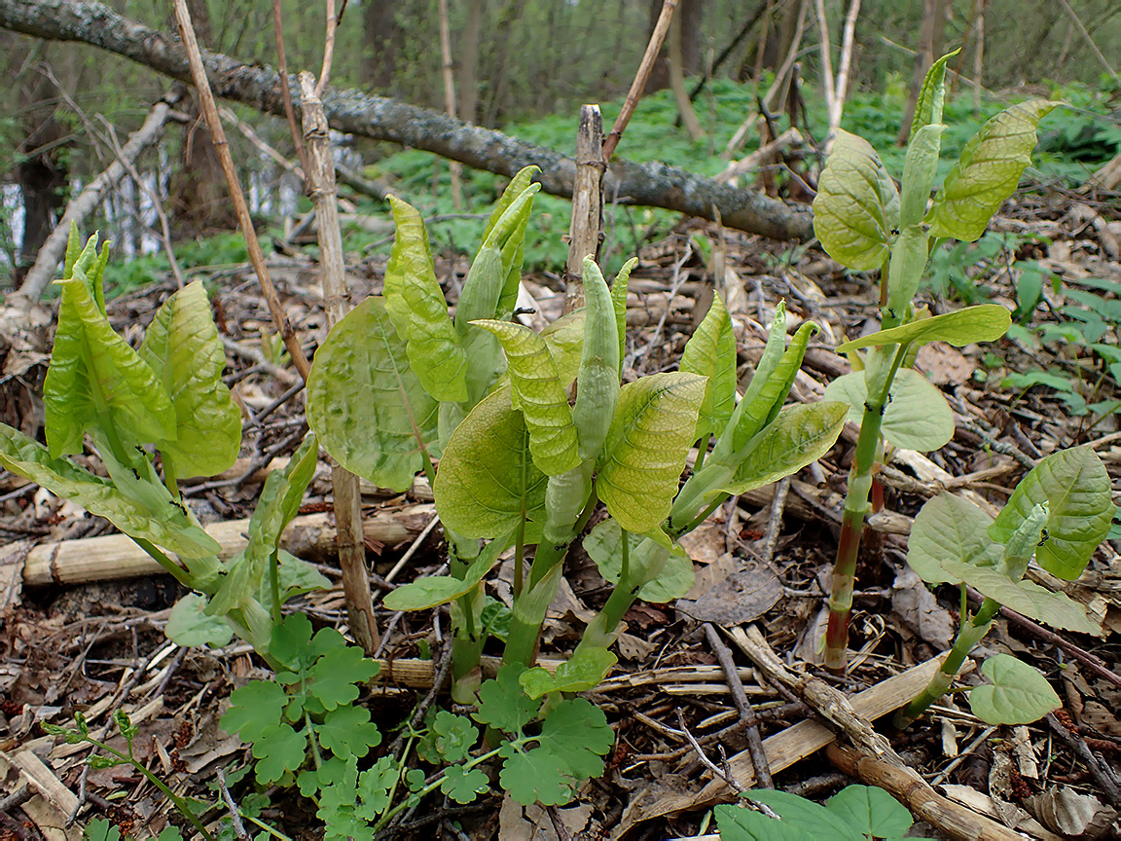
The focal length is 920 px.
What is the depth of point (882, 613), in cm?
62.8
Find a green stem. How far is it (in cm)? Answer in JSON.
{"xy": [855, 519], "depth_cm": 52.4}
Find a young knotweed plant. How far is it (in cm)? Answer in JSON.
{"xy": [904, 260], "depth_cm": 47.6}
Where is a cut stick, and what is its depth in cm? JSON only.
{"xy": [229, 538], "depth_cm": 68.9}
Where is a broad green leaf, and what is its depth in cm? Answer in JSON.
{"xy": [421, 309], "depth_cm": 41.6}
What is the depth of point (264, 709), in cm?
48.3
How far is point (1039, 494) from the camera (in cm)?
46.9
